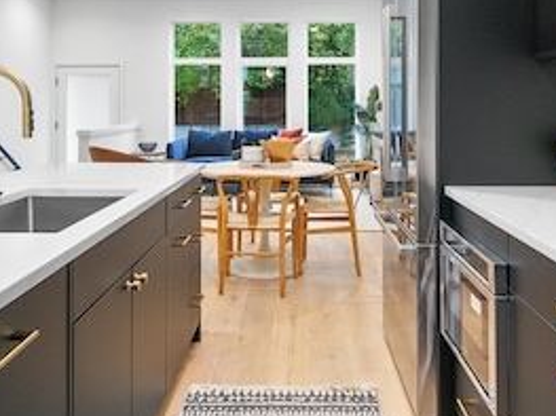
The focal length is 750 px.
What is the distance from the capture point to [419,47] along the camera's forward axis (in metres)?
2.63

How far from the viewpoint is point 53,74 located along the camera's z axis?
10.3 m

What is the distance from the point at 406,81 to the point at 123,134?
23.7 feet

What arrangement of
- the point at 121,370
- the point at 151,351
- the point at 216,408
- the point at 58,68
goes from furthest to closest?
the point at 58,68, the point at 216,408, the point at 151,351, the point at 121,370

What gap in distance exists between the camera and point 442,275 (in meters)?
2.47

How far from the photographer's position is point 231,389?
301cm

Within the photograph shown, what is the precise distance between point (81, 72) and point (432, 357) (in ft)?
28.8

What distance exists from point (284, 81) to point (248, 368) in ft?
24.6

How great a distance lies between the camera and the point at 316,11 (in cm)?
1015

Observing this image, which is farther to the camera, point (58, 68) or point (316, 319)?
point (58, 68)

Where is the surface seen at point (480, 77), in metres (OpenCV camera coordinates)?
(0.66, -0.43, 2.43)

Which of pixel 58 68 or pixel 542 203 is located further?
pixel 58 68

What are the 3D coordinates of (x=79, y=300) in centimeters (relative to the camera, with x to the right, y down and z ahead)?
(-40, 19, 151)

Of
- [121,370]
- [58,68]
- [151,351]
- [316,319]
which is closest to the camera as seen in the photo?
[121,370]

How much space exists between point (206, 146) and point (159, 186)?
24.7 ft

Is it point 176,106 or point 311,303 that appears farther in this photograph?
point 176,106

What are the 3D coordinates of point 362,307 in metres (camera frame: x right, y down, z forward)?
(0.49, 0.58, 4.38)

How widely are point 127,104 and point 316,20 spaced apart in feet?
9.29

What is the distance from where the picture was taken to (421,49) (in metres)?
2.61

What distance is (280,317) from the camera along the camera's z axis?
415 cm

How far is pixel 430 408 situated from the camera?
2625mm

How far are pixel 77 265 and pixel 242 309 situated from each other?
9.46ft

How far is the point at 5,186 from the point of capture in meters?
2.54
